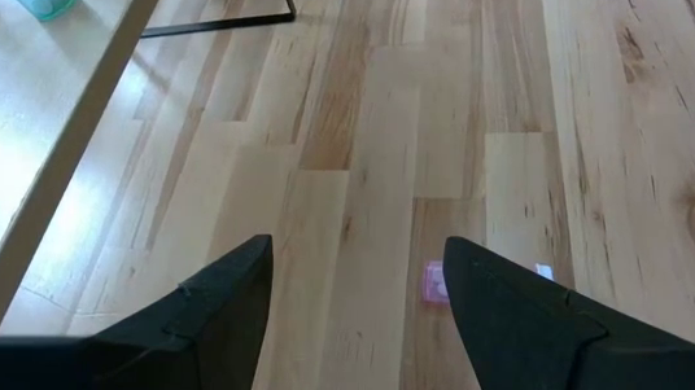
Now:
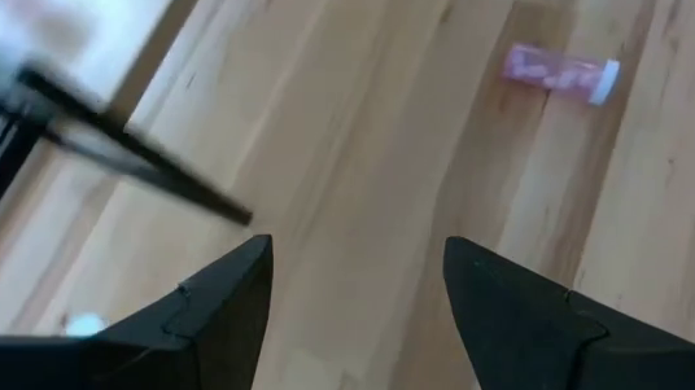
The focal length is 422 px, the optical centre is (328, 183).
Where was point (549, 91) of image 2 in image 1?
hidden
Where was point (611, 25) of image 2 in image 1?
[526, 205]
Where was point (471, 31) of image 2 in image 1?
[378, 244]
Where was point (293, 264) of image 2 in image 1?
out of view
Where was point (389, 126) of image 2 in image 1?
out of view
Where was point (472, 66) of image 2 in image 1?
[390, 289]
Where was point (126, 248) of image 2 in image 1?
out of view
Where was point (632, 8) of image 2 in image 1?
[540, 181]
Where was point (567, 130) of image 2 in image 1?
hidden
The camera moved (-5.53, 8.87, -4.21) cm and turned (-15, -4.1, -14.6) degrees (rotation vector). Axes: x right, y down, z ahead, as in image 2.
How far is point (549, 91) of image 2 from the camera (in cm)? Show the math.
Match in image 1: hidden, so can't triangulate
Depth ≈ 27.6 cm
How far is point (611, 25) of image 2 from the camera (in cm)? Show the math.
Match in image 1: (526, 205)
Lens distortion: small
Corrected for the turn = (526, 205) rotated by (15, 4.1, 14.6) degrees = (567, 149)
Disparity in y = 149 - 25 = 124 px
Pixels from centre = 149 - 183 = -34 px
Depth = (focal length × move down - pixels from centre × move ahead) / disparity = (422 × 8.87 - (-34) × (-4.21)) / 124 = (3743.14 - 143.14) / 124 = 3600 / 124 = 29.0 cm
